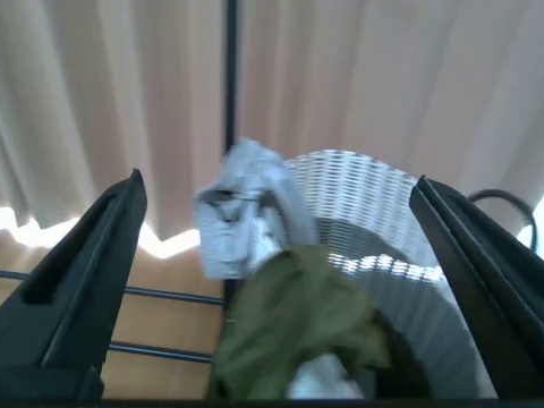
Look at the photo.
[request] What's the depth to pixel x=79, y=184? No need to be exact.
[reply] 0.94 metres
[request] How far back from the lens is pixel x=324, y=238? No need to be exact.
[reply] 0.78 metres
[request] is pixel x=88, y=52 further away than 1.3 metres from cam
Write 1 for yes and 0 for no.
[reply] 0
